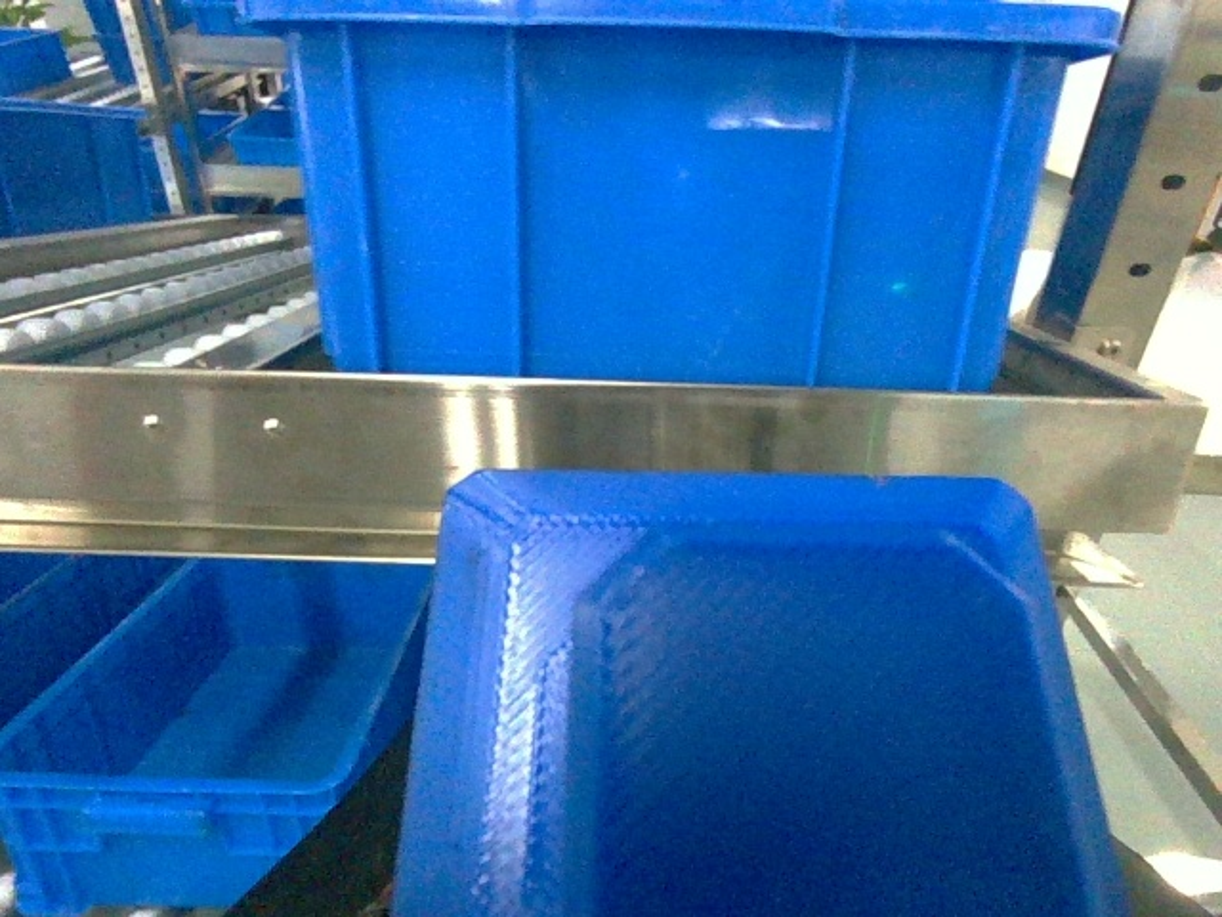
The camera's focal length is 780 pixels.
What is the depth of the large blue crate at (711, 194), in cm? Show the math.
Real size ~ 31.1 cm
Endpoints: (308, 194), (1033, 194)
Size in the image = 1033 - 308 = 725 px
Depth = focal length * real size / size in the image = 780 * 31.1 / 725 = 33.5 cm
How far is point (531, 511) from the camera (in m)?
0.08
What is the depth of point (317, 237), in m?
0.34
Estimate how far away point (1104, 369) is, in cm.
40.8
